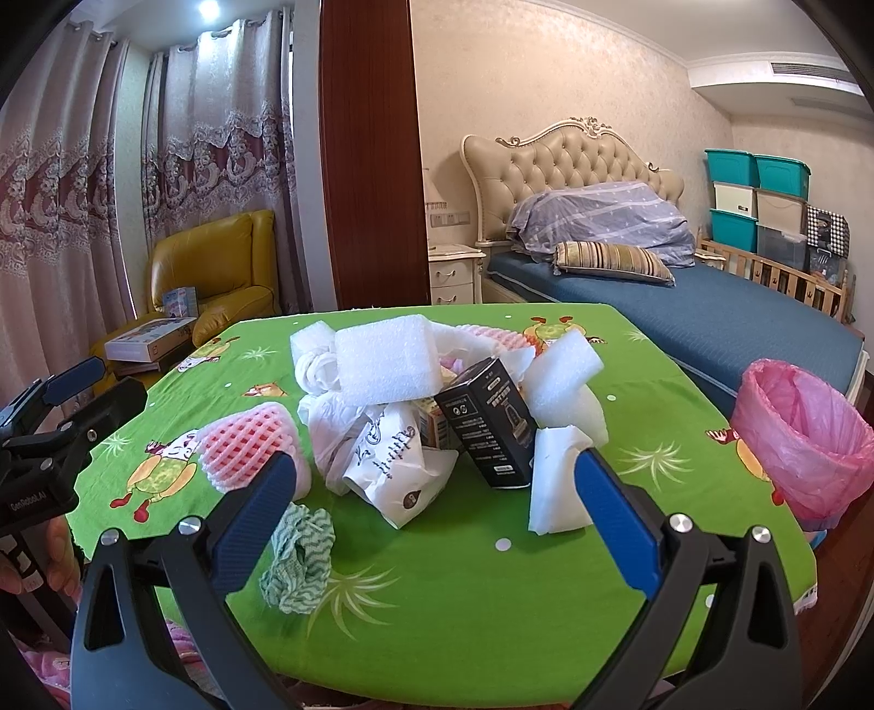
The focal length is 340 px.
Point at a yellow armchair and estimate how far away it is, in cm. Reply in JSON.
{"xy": [225, 257], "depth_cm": 143.0}
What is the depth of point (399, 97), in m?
0.72
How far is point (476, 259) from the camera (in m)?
1.82
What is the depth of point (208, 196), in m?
1.53
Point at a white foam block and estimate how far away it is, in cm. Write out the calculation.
Location: (387, 361)
Opposite edges: (380, 321), (394, 402)
Size in the image = sqrt((394 - 380)^2 + (402 - 321)^2) = 82 px
Real size ≈ 5.2 cm
Depth = focal length * real size / size in the image = 340 * 5.2 / 82 = 21.6 cm
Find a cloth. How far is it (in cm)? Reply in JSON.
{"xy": [295, 580], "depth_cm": 16.1}
